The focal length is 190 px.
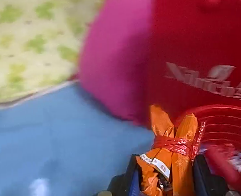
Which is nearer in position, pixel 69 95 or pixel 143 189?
pixel 143 189

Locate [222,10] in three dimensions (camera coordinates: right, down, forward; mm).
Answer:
(137, -130, 223)

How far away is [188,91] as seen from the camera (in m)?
0.335

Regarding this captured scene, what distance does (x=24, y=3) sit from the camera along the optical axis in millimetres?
760

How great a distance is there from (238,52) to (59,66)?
2.446ft

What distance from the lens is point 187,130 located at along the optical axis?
0.442 ft

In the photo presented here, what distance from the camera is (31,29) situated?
80.4 centimetres

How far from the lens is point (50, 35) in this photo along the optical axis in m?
0.836

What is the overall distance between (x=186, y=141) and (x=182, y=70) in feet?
0.715

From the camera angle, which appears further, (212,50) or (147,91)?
(147,91)

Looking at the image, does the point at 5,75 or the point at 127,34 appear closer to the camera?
the point at 127,34

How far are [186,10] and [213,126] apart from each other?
0.207 metres

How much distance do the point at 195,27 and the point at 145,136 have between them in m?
0.276

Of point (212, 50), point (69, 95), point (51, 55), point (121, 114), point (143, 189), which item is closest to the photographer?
point (143, 189)

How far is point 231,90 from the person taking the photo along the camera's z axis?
0.282 meters

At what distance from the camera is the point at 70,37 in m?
0.870

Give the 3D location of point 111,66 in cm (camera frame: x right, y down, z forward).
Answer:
(-2.3, -7.9, 47.3)

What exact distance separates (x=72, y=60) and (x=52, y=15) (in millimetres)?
260

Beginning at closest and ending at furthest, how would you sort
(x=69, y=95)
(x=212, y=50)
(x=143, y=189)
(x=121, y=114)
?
(x=143, y=189) < (x=212, y=50) < (x=121, y=114) < (x=69, y=95)

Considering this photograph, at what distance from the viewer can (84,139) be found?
450mm

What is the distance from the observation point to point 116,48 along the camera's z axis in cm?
46.2

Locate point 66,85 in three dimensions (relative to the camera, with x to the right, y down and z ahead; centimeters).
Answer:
(-21.9, -5.2, 75.0)

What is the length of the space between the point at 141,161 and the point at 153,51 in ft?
0.866
